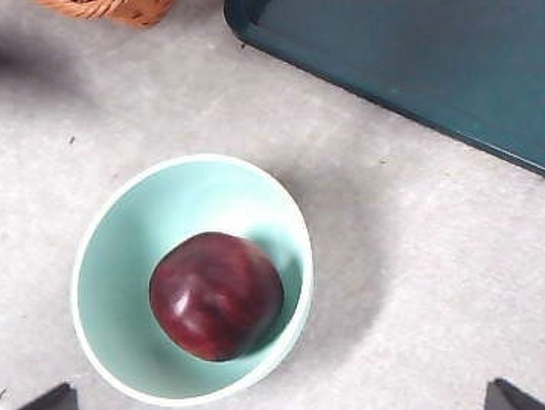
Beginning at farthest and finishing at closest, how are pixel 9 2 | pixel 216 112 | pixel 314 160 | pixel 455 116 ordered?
1. pixel 9 2
2. pixel 216 112
3. pixel 314 160
4. pixel 455 116

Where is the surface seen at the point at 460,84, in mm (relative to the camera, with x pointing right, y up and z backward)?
(99, 63, -363)

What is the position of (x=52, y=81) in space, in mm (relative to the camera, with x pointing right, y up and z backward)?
(-143, 80, -456)

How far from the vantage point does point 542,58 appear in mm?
354

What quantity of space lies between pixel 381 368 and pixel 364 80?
15.7 cm

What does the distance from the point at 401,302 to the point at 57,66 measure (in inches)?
10.90

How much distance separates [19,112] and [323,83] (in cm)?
20.4

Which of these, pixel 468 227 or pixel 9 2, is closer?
pixel 468 227

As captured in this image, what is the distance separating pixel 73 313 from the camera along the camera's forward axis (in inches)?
13.27

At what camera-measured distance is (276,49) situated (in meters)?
0.41

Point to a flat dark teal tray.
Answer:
[512, 12]

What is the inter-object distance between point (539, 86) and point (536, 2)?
5.0cm

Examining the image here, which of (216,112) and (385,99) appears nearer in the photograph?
(385,99)

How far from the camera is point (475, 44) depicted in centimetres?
36.9

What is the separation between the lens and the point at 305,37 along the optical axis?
404 mm

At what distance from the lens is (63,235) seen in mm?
411

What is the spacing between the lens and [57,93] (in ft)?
1.48

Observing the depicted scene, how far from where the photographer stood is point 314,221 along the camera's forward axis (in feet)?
1.20
